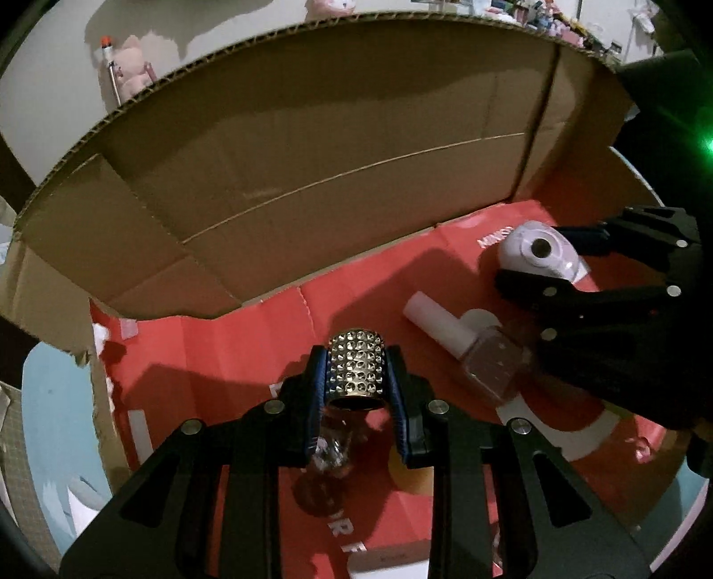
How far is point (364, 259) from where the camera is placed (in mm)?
174

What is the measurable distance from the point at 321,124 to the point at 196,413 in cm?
14.9

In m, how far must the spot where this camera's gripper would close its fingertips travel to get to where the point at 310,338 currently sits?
0.035

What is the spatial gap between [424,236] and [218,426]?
0.160 metres

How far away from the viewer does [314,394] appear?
0.286 ft

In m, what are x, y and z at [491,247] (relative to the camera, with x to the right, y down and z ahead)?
(0.095, -0.025, 0.173)

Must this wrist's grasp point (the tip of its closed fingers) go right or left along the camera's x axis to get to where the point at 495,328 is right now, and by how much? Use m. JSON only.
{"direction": "right", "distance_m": 0.074}

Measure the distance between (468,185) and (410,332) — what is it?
9.8 centimetres

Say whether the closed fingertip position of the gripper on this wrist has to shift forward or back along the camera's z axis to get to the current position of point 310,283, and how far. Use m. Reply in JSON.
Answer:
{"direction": "forward", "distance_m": 0.038}

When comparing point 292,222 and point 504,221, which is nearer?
point 292,222

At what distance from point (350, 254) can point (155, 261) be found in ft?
0.370

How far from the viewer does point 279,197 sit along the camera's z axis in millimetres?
112

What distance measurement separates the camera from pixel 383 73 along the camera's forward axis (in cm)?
7.9

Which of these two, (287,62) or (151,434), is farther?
(151,434)

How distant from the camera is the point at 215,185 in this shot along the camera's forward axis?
0.093 meters

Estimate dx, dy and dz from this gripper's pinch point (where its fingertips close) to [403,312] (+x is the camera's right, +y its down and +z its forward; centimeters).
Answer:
(2.7, -1.9, 1.8)

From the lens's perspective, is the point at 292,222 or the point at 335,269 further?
the point at 335,269

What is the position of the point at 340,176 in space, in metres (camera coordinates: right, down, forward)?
(-0.006, -0.048, 0.116)

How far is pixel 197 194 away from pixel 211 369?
10.2 centimetres

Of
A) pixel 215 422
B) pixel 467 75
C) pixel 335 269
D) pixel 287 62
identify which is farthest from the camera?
pixel 335 269

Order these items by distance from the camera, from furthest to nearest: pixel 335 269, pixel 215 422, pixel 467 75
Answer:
pixel 335 269 > pixel 215 422 > pixel 467 75

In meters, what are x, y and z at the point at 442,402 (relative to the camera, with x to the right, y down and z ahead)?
(0.028, 0.037, 0.078)

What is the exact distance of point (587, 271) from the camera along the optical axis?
0.520 ft

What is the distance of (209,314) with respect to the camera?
0.157 metres

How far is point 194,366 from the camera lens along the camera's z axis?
0.135 m

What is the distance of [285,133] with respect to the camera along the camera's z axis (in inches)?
3.46

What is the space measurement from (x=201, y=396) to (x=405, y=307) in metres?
0.124
